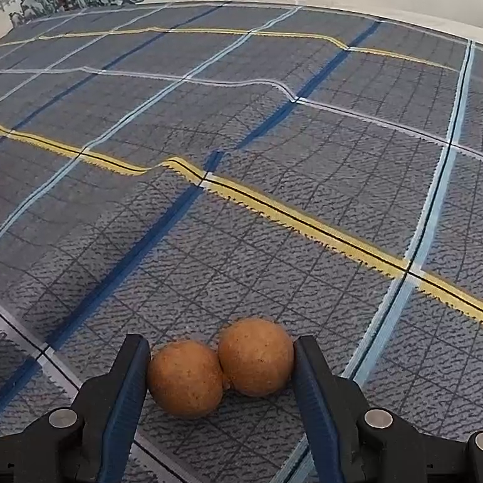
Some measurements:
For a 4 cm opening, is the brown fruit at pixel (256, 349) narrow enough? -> yes
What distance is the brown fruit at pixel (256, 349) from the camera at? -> about 11.0 cm
